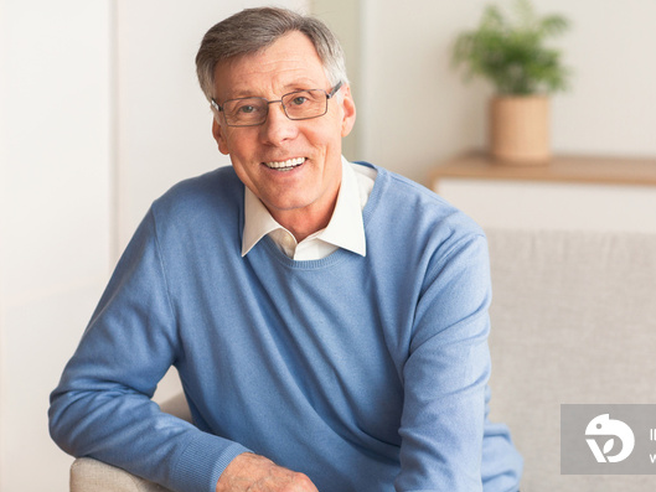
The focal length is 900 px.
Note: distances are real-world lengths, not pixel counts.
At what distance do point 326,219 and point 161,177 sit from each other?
1.71 metres

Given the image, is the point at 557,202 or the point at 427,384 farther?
the point at 557,202

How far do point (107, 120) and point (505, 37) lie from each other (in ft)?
5.32

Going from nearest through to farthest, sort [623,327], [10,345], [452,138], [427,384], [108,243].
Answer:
1. [427,384]
2. [623,327]
3. [10,345]
4. [108,243]
5. [452,138]

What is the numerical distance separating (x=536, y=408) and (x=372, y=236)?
0.54 m

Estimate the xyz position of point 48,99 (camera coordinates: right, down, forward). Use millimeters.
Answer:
(-722, -379, 2378)

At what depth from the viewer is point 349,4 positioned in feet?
12.8

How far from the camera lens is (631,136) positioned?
12.1 feet

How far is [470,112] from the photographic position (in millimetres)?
3828

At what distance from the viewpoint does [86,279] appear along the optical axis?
2.61 m

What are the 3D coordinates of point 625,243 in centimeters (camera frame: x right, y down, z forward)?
(56, 0, 169)

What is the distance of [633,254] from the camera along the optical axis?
1.68 m

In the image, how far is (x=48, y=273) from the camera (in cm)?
242

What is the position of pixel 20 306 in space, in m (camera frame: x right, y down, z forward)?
(-0.77, 0.15, 2.29)

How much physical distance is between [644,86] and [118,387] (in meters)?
2.87

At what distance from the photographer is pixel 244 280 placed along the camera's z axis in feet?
4.66

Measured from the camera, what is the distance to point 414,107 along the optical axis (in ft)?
12.8

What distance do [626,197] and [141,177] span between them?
5.41 ft

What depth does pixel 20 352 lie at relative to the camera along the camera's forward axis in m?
2.30

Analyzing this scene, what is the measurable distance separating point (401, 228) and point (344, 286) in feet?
0.42

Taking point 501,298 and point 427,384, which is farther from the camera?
point 501,298

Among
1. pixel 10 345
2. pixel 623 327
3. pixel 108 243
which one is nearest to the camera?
pixel 623 327

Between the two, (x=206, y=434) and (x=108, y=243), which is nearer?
(x=206, y=434)
